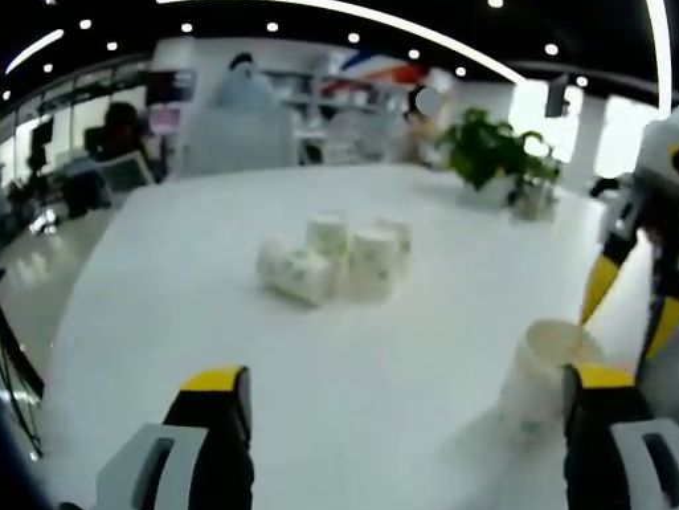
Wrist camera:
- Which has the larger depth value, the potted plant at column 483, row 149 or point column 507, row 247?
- the potted plant at column 483, row 149
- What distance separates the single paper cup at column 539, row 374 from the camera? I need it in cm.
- 13.5 cm
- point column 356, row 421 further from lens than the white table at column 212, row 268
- no
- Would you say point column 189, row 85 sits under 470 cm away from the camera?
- yes
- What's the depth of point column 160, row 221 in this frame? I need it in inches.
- 22.3 in
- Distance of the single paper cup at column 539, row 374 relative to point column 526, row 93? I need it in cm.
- 615.1 cm
